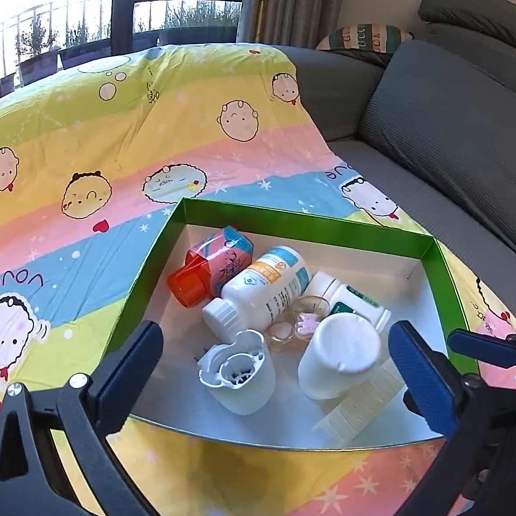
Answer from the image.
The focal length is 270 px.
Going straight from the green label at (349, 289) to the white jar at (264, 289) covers 3 inches.
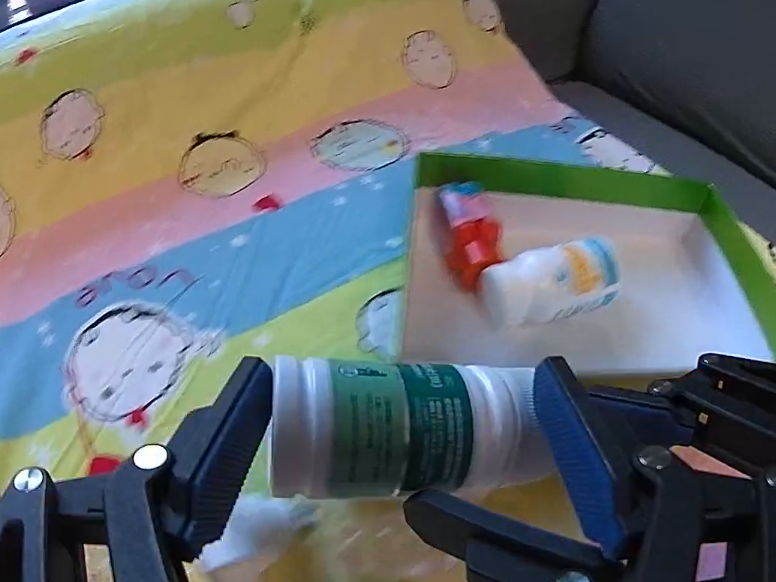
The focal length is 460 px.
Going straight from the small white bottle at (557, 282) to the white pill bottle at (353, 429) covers 9 inches.
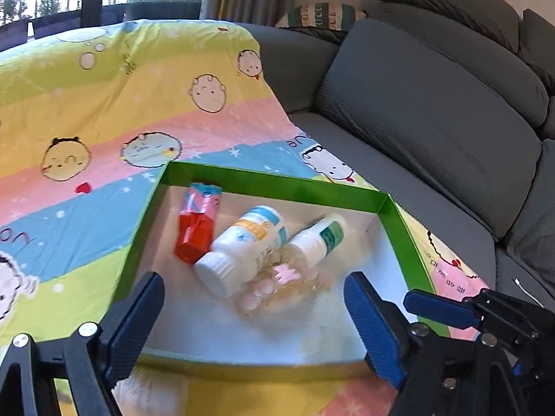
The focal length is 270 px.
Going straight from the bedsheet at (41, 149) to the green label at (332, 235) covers 19 inches.
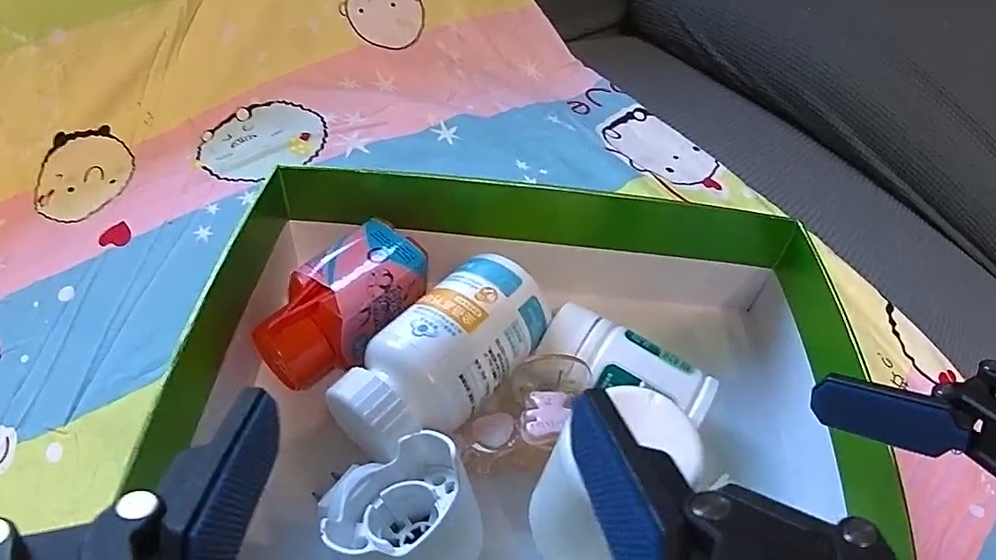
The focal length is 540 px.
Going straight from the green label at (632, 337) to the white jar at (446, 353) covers 3 inches.
